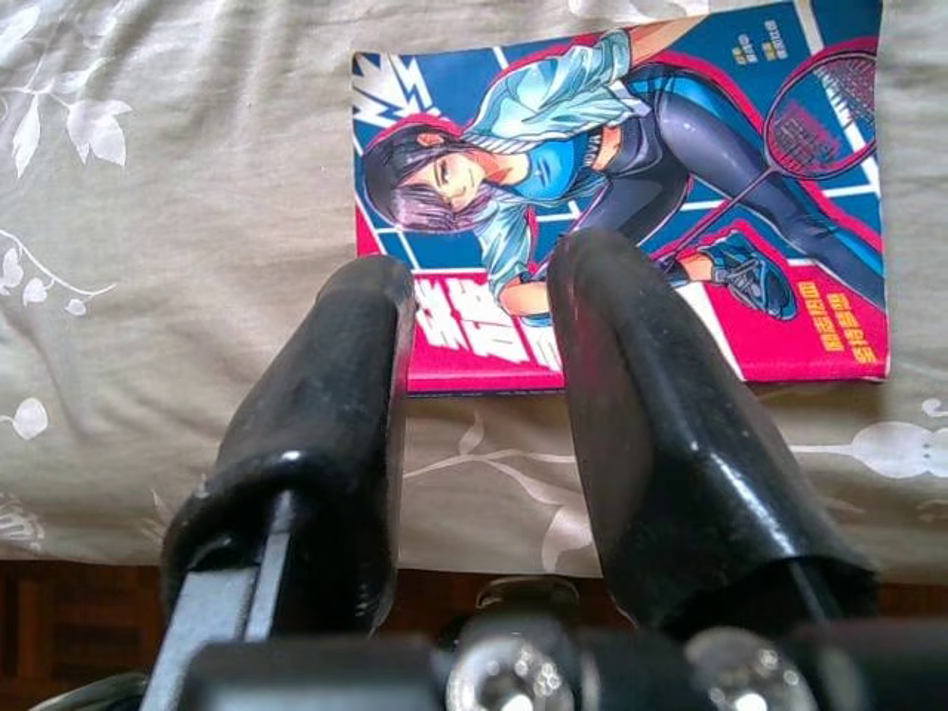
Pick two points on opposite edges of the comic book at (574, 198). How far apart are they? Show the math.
Physical size ≈ 21.7 cm
Opposite edges: (355, 206), (879, 188)
Apparent size = √((879 − 355)² + (206 − 188)²) = 524 px
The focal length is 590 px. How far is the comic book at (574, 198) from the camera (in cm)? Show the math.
Distance from the camera = focal length × physical size / apparent size = 590 × 21.7 / 524 = 24.4 cm
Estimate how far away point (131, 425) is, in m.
0.297
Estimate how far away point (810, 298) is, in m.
0.230
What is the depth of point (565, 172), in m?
0.251
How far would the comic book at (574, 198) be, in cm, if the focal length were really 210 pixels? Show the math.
Distance from the camera = focal length × physical size / apparent size = 210 × 21.7 / 524 = 8.7 cm
